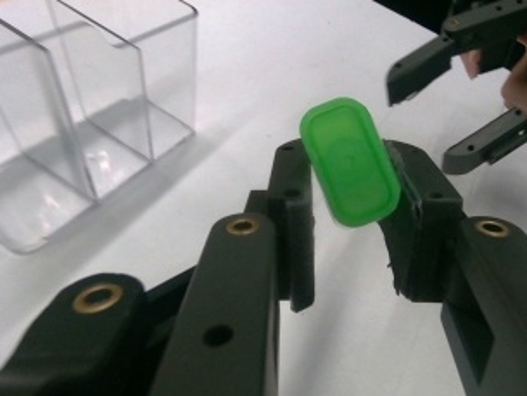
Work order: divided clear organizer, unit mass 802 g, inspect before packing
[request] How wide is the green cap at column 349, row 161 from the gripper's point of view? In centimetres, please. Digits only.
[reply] 2
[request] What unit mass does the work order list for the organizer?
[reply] 802 g
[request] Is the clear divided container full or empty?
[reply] The clear container looks empty.
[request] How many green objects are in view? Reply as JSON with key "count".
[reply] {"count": 1}
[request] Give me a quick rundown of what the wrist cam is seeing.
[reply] Black gripper fingers are around a brightly coloured, rounded rectangular plastic piece above a white surface. A clear divided container sits at the upper left. Another black gripper and part of a hand show at the upper right.
